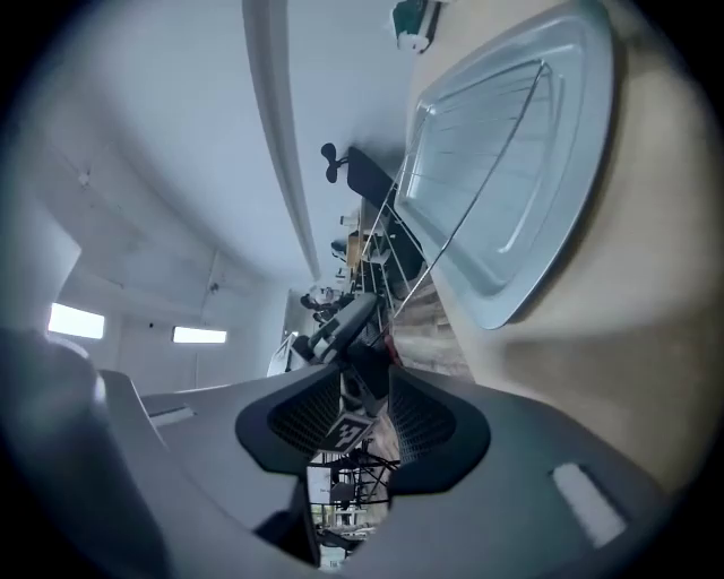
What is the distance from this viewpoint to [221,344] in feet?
8.44

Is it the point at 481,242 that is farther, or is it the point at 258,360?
the point at 258,360

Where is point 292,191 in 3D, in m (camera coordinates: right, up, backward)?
(-0.703, 0.911, -1.490)

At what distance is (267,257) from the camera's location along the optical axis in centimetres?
268.1

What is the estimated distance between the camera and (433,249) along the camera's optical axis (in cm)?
17.5

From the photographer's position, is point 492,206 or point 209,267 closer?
point 492,206

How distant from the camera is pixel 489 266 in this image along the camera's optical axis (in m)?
0.11

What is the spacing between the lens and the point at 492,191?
0.358 ft

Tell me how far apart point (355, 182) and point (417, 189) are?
1121 millimetres

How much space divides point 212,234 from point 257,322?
2224mm

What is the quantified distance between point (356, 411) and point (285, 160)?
5.375ft

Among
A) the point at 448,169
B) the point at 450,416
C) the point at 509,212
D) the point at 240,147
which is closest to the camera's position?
the point at 450,416

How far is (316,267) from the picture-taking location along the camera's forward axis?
11.120ft

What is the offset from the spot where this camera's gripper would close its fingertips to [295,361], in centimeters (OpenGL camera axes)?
(-7.8, -4.3, -8.9)

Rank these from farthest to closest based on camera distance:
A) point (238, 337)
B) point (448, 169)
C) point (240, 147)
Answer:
point (238, 337)
point (240, 147)
point (448, 169)

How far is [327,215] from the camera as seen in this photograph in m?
1.85

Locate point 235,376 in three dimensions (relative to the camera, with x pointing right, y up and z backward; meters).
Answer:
(-2.653, -1.892, -2.813)

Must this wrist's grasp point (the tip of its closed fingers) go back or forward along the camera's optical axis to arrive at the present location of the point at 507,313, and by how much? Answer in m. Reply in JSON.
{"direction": "back", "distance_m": 0.029}

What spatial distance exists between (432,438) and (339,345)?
143 mm

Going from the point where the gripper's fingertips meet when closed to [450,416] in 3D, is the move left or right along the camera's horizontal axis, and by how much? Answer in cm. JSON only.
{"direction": "right", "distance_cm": 4.2}

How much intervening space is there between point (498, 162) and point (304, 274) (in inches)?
140.63

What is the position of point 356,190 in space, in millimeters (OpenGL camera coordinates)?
(-59, 766, -1291)

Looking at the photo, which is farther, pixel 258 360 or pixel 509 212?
pixel 258 360

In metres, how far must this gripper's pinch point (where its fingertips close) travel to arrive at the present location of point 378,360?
0.09

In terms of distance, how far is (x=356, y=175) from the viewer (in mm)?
1099

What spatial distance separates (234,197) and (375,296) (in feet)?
6.36

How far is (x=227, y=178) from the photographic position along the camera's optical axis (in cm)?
111.8
